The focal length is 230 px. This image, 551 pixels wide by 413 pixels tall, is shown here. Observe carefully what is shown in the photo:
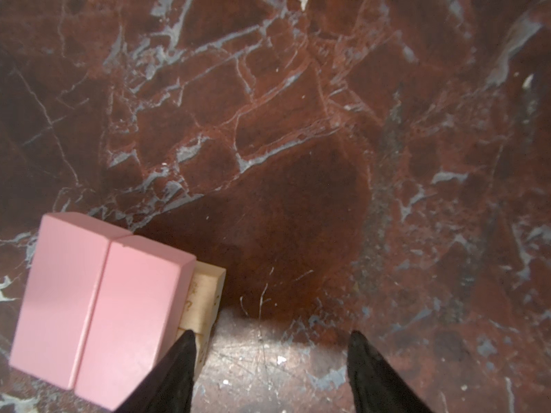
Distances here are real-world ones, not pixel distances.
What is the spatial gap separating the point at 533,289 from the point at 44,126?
24.4cm

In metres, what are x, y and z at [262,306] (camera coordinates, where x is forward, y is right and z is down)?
(0.113, -0.006, 0.046)

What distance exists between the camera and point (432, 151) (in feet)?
0.348

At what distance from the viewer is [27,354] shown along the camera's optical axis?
0.303 feet

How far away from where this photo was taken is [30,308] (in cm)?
9.2

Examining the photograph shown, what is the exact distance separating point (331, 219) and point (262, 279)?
42mm

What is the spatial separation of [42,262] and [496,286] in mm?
194

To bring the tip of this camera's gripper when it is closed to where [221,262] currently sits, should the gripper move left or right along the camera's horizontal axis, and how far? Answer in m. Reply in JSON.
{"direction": "left", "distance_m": 0.023}

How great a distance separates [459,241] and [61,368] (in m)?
0.176

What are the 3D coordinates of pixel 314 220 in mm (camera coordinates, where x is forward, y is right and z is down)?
(110, 18, 6)

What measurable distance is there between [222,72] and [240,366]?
134 millimetres

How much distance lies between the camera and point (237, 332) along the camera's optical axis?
114mm

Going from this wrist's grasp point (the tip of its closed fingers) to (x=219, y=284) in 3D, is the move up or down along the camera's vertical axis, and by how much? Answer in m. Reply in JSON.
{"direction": "up", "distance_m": 0.018}

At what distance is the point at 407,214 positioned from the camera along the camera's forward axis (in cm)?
10.8

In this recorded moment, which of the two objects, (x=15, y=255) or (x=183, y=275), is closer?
(x=183, y=275)

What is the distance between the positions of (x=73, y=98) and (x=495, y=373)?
23.6 cm

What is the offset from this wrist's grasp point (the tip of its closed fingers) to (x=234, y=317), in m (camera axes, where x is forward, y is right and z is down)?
(0.020, -0.017, 0.000)

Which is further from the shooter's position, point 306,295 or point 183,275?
point 306,295

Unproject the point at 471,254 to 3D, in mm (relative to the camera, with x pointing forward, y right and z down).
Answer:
(106, 88, 20)

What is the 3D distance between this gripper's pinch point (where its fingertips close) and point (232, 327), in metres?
0.027

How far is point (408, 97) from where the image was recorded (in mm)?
106

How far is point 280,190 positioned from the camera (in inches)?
4.36

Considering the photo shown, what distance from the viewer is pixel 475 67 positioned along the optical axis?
10.4 centimetres

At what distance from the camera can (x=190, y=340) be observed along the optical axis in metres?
0.088
